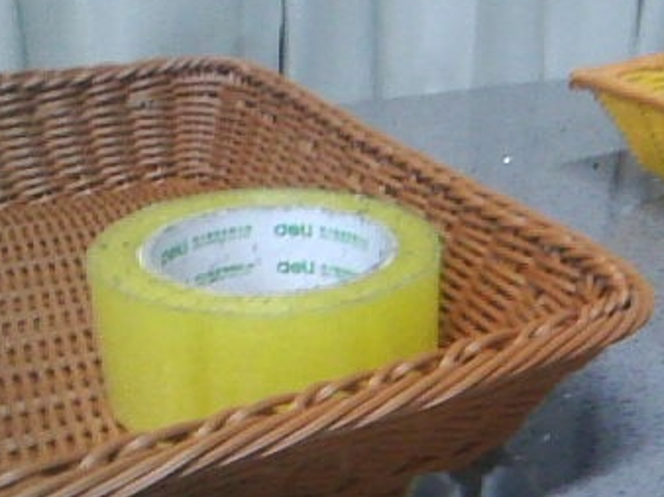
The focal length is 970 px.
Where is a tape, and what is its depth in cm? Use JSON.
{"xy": [232, 297], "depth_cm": 27.2}
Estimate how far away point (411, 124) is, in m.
0.667
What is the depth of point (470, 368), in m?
0.247
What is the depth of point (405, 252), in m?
0.310
